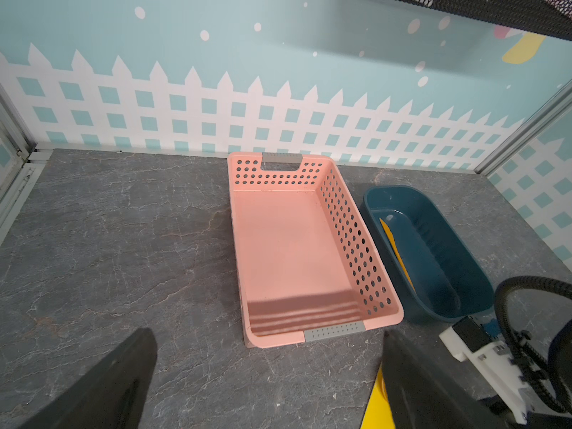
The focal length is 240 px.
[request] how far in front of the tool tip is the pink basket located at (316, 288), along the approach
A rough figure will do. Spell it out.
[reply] twenty-four centimetres
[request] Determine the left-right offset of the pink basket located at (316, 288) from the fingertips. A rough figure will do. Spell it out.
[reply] eight centimetres to the right
